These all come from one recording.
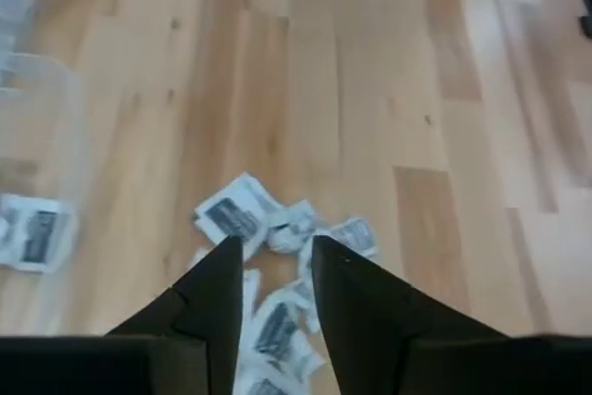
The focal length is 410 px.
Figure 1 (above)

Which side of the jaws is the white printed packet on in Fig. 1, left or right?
Left.
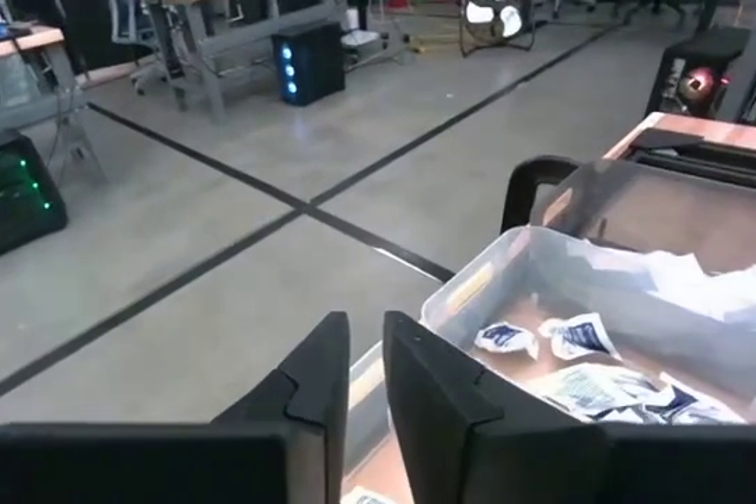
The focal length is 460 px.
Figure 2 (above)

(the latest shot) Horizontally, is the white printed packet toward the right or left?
Right.
